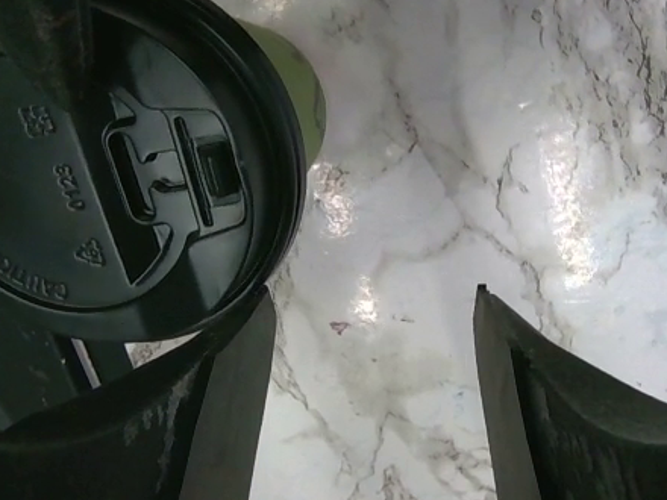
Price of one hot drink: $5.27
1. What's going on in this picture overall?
A camera looks down at a cup with a black plastic lid, at the upper left of a shiny white surface with grey and brown veins. Two dark gripper fingers reach in from the bottom edge, and light reflects off the surface.
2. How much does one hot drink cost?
$5.27
3. Tell me how far into the scene the lid at (105, 196) sits, measured from the camera. Round it.
The distance between the lens and the lid at (105, 196) is 13 cm.
4. how far apart the lid at (105, 196) and pixel (485, 446)
Round it.
The straight-line distance between the lid at (105, 196) and pixel (485, 446) is 22 cm.
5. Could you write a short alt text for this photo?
A lidded cup stands on a marble-patterned surface beside dark gripper fingers.
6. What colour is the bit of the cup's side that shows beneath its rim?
Green
